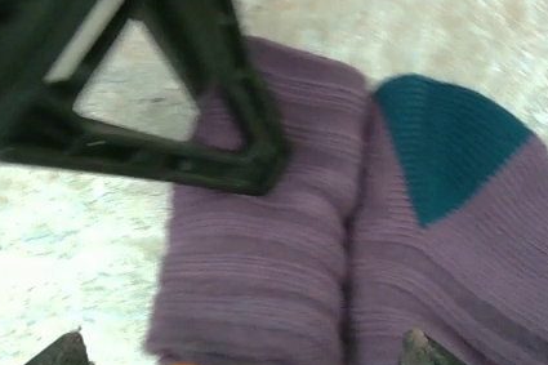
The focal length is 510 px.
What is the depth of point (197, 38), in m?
0.115
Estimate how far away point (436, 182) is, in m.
0.141
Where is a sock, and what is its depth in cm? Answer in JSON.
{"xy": [248, 310], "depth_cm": 12.0}
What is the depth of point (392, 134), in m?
0.145
